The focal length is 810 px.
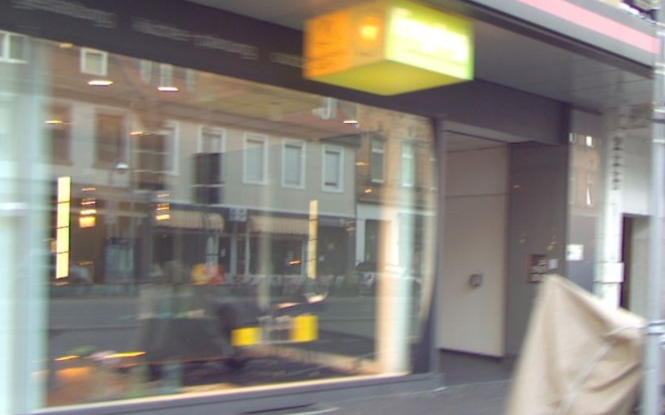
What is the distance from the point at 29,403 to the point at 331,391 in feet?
9.33

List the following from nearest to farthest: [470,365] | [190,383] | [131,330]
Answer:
1. [190,383]
2. [131,330]
3. [470,365]

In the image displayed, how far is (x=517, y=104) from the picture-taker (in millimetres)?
10218

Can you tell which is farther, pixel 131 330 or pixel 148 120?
pixel 148 120

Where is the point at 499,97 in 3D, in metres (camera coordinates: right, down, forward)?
(1.98, -1.25, 9.92)

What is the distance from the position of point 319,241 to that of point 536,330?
9423mm

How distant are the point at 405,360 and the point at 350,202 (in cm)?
566

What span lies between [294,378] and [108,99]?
3631mm

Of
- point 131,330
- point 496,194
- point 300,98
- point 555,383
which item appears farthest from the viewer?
point 496,194

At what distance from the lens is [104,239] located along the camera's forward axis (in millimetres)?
11928

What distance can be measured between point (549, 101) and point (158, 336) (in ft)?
18.9

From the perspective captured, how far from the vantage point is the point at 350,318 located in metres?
14.3

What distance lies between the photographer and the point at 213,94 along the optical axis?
875cm

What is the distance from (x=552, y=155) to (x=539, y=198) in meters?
0.57

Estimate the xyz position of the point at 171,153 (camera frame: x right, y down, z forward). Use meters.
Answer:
(-2.65, -0.84, 13.38)

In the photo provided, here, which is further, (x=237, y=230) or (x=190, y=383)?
(x=237, y=230)

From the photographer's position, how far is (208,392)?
7.17 meters

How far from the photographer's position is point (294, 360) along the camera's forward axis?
396 inches

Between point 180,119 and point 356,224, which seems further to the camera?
point 356,224

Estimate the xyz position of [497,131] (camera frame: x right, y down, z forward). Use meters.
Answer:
(2.39, -1.05, 12.11)

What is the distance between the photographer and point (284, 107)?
941cm

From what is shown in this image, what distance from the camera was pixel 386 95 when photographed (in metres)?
8.64

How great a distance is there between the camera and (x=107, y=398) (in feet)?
22.5
